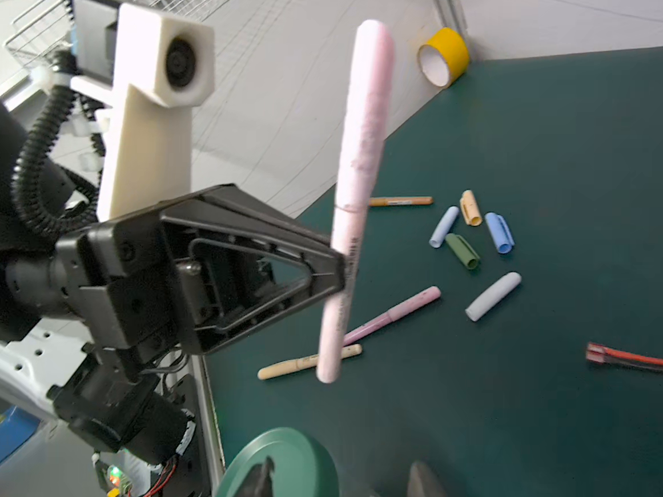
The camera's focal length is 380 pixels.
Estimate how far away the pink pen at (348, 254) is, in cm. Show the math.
Physical size ≈ 13.7 cm
Edge pixels: (332, 381), (378, 21)
Size in the image = √((378 - 332)² + (381 - 21)²) = 363 px
Depth = focal length × physical size / size in the image = 380 × 13.7 / 363 = 14.3 cm
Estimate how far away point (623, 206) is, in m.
0.364
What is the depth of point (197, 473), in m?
0.410
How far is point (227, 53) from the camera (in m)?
0.634
